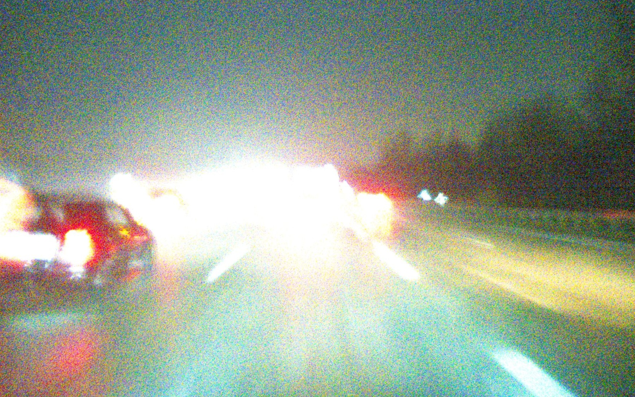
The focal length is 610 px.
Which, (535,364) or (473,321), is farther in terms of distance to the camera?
(473,321)

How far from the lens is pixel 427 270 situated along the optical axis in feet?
40.7

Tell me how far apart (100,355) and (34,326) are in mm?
1540

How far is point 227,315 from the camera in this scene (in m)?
7.76

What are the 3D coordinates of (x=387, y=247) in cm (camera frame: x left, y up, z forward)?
(-198, -130, 1720)

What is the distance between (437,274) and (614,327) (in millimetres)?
4659

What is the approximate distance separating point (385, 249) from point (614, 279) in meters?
6.91

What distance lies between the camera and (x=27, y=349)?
609 centimetres

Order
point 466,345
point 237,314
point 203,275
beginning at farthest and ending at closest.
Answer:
point 203,275, point 237,314, point 466,345

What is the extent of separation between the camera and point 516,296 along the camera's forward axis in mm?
9117

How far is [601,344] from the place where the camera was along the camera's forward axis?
6310 millimetres

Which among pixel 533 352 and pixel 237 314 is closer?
pixel 533 352

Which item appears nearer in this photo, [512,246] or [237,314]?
[237,314]

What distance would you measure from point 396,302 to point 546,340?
274 centimetres

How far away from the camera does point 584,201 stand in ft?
129

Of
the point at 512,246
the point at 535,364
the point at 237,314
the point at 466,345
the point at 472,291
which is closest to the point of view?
the point at 535,364

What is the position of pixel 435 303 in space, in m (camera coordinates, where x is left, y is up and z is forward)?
(-1.64, -1.40, 8.55)

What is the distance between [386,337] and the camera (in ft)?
21.8

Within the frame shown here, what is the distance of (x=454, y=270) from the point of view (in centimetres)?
1209

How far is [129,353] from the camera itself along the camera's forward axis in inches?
233

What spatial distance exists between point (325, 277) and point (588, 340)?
5423mm

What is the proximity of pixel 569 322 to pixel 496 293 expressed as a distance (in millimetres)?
2063

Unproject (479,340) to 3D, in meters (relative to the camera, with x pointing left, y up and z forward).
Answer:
(-1.72, -1.43, 6.46)
